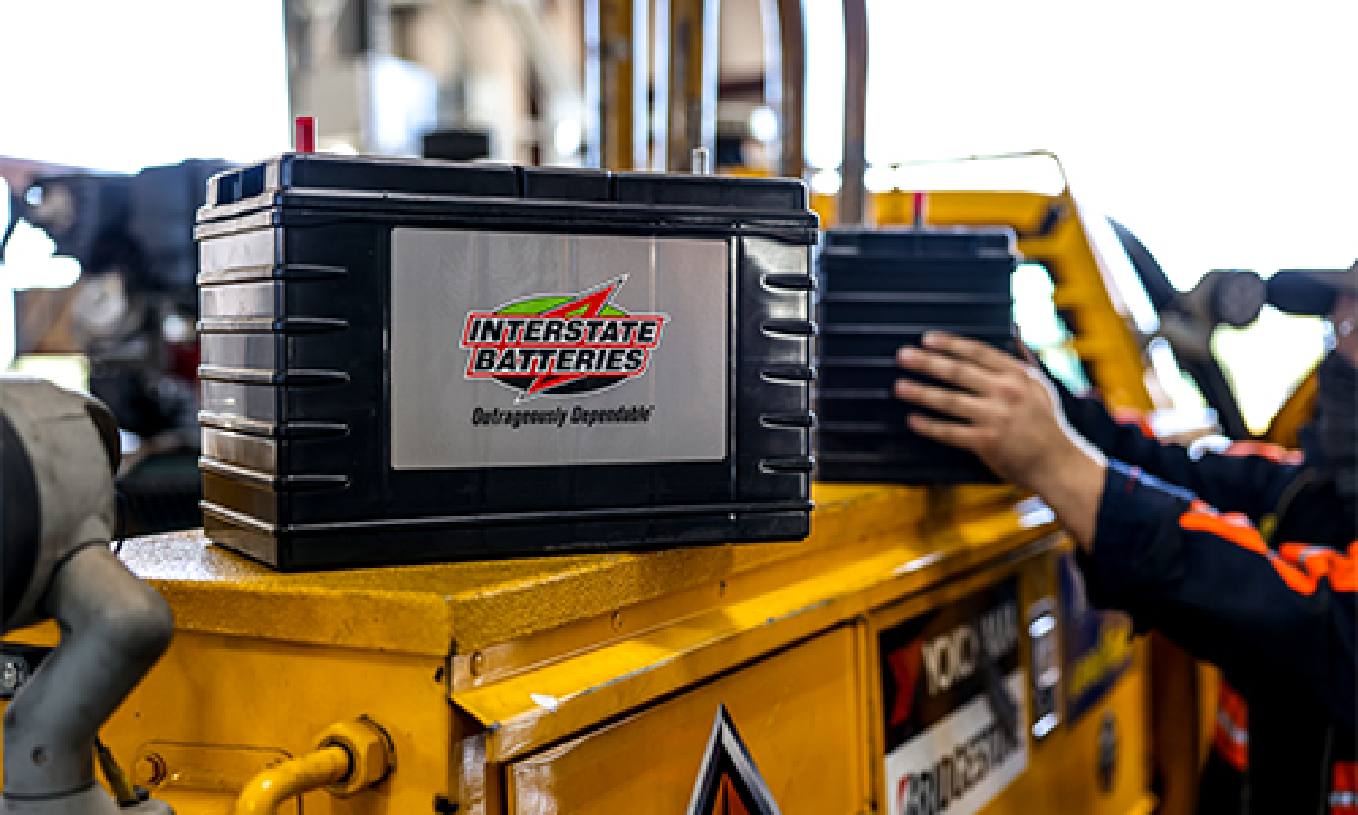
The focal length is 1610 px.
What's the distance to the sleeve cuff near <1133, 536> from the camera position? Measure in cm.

about 126.4 cm

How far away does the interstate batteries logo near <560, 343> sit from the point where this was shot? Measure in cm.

about 90.4 cm

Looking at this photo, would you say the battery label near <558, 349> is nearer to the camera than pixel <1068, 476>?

yes

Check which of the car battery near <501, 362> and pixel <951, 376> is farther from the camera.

pixel <951, 376>

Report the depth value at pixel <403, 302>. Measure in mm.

about 864 mm

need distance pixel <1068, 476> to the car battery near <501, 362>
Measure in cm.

about 56.8 cm

